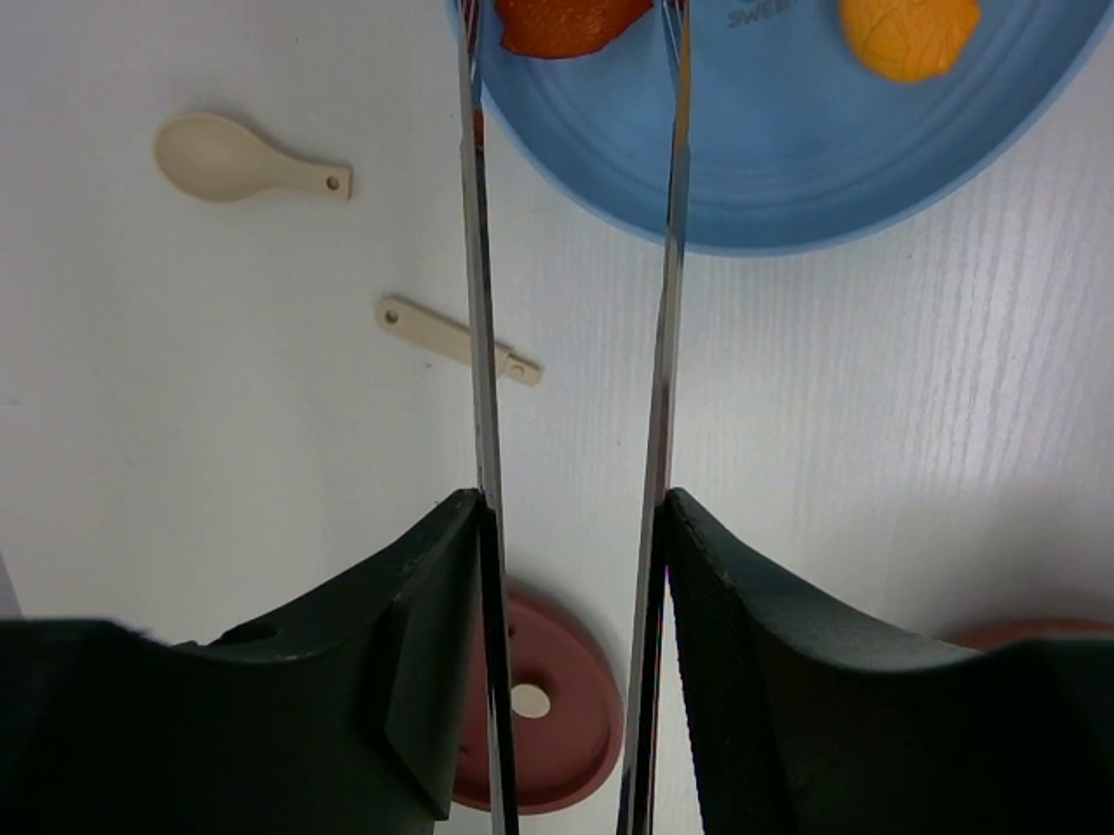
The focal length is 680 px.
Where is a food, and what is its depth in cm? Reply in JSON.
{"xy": [911, 42], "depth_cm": 19.9}
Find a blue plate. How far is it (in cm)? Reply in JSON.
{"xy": [818, 152], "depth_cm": 22.6}
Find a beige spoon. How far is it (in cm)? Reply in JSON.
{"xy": [206, 152], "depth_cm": 26.1}
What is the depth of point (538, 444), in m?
0.294
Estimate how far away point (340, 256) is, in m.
0.281
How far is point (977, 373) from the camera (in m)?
0.249
